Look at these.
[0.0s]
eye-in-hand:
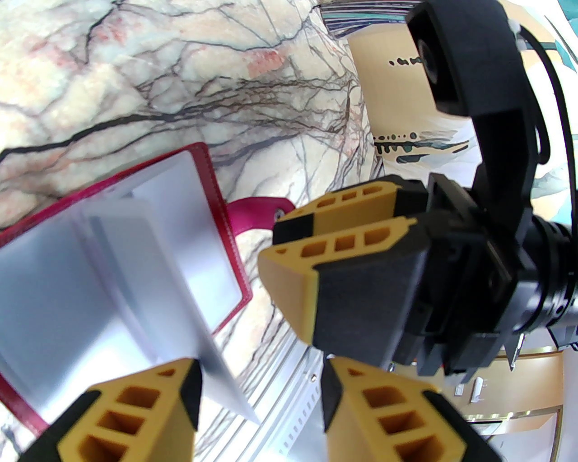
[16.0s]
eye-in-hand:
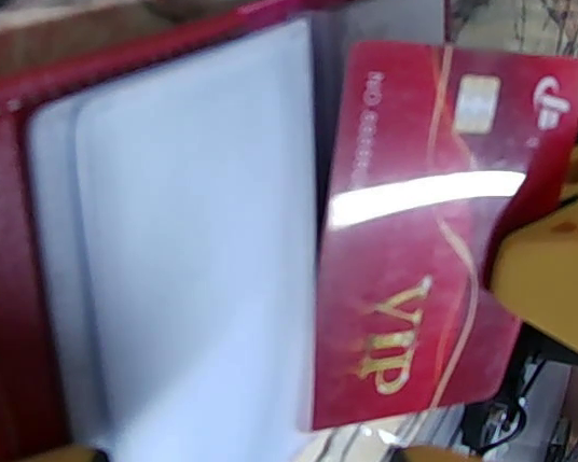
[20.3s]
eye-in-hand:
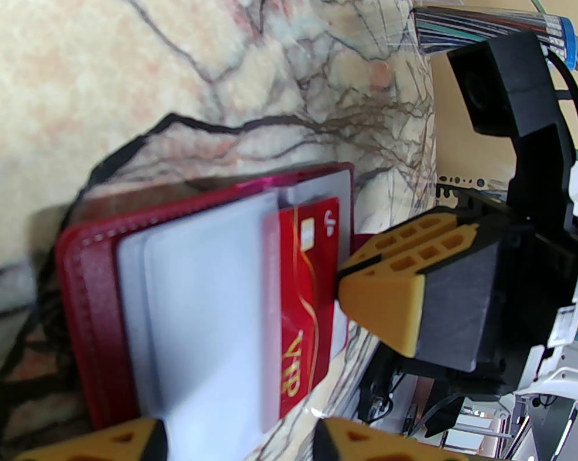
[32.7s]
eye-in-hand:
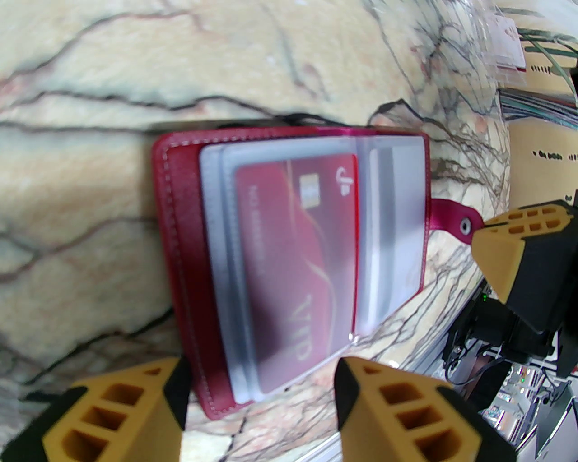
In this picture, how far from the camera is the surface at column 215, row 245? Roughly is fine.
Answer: about 3 in
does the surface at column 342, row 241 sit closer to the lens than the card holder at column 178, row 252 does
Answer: nope
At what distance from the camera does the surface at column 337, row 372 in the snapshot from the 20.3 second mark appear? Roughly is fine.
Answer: about 9 in
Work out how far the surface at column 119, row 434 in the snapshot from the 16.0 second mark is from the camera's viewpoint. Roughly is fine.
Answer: about 4 in
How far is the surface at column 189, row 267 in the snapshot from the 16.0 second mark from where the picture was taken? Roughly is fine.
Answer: about 4 in
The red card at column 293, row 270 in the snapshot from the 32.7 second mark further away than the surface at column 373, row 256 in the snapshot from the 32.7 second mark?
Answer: nope
